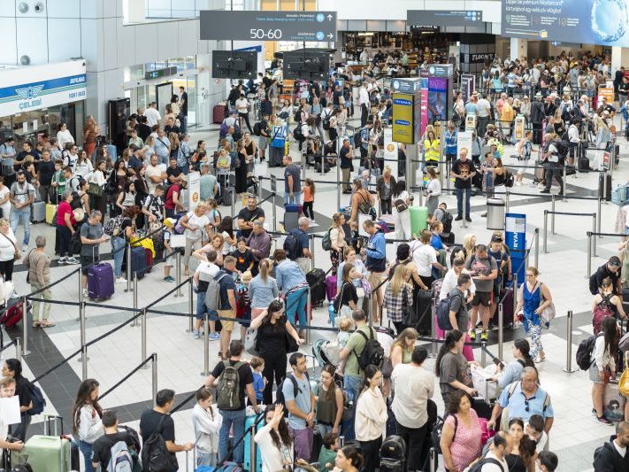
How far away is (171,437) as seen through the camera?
31.3 feet

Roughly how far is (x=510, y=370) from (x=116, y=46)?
21403mm

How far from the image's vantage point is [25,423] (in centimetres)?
1044

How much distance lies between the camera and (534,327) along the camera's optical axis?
13.6 m

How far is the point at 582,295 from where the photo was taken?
16.9 m

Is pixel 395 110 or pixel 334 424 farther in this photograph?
pixel 395 110

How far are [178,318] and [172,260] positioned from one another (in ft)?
9.18

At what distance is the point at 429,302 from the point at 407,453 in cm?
405

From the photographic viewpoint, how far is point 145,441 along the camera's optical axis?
375 inches

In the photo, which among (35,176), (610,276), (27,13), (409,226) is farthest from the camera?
(27,13)

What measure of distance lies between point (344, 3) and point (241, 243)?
38.4 meters

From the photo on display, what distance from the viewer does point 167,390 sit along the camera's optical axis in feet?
31.5

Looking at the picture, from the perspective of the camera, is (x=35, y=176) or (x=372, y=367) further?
(x=35, y=176)

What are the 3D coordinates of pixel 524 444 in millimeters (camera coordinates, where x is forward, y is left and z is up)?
(9096, -1724, -1717)

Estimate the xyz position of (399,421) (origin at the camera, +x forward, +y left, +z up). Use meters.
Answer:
(10.43, -0.80, -1.75)

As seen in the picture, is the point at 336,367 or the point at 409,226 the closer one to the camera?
the point at 336,367

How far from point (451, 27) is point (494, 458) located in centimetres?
4733

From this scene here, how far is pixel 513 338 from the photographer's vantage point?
14.8 meters

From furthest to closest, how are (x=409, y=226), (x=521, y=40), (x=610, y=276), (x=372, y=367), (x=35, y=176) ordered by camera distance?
1. (x=521, y=40)
2. (x=35, y=176)
3. (x=409, y=226)
4. (x=610, y=276)
5. (x=372, y=367)

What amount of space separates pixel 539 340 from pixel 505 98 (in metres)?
19.4

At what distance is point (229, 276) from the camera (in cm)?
1353

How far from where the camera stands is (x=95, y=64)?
2867 centimetres

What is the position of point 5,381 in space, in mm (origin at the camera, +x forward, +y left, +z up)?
(9937, 2781, -1307)
